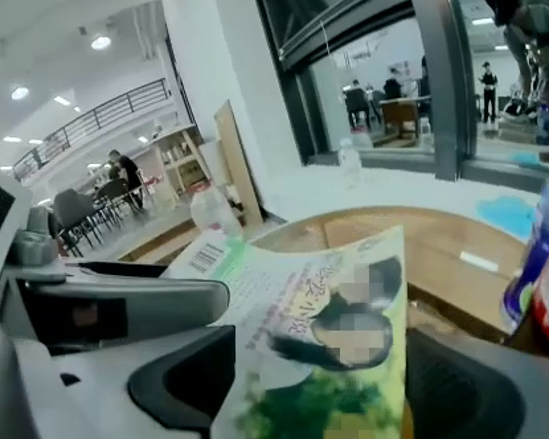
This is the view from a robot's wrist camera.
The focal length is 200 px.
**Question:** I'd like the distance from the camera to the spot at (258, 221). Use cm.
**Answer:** 175.2 cm.

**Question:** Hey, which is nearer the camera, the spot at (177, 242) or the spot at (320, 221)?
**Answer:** The spot at (320, 221).

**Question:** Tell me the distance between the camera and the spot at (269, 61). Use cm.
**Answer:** 103.0 cm.

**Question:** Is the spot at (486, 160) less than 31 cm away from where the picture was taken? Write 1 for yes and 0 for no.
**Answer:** 0

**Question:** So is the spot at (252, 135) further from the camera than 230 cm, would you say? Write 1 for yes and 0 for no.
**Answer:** 0

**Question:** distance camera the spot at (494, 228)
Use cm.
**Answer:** 20.5 cm.

